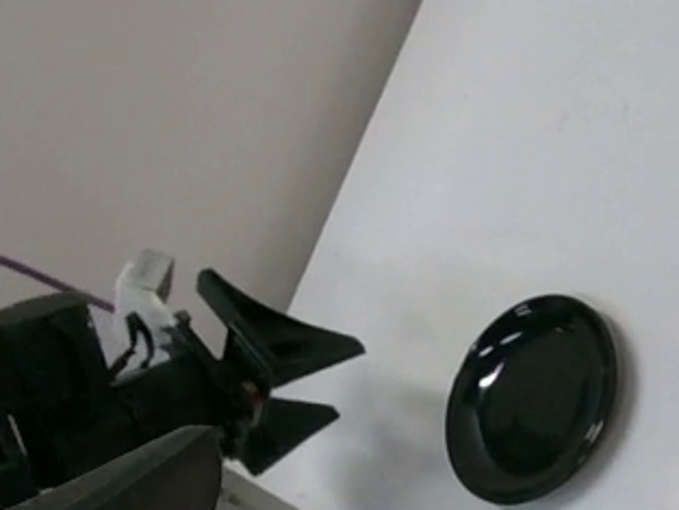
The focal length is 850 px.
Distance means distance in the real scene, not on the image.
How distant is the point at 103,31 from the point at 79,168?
0.432 ft

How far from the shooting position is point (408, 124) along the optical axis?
2.889ft

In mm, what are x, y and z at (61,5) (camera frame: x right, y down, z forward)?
(-249, -227, 859)

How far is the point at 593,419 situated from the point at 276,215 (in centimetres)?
53.1

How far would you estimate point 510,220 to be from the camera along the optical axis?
680 mm

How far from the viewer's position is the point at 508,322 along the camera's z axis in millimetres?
604

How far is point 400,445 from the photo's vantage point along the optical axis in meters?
0.67

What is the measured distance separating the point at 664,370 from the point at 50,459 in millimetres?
377

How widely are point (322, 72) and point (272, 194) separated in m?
0.15

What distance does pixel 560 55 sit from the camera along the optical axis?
0.72 meters

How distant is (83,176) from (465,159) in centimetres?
36.5

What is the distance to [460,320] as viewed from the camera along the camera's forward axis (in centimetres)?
67.7

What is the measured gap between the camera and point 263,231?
37.64 inches

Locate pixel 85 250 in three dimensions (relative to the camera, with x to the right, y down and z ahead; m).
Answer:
(-0.238, -0.002, 0.871)

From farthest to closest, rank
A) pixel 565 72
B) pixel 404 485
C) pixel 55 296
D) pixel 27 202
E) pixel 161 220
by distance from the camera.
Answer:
pixel 161 220, pixel 27 202, pixel 565 72, pixel 404 485, pixel 55 296

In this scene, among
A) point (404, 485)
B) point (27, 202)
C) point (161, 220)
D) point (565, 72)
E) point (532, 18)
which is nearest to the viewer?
point (404, 485)

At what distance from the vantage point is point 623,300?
54.7 centimetres

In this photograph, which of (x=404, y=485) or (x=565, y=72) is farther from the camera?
(x=565, y=72)

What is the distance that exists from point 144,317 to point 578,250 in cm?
31.3

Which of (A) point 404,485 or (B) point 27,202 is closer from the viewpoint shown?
(A) point 404,485

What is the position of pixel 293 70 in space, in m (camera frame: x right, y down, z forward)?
(-0.046, -0.199, 0.969)

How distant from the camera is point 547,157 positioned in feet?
2.22

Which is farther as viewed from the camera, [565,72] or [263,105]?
[263,105]
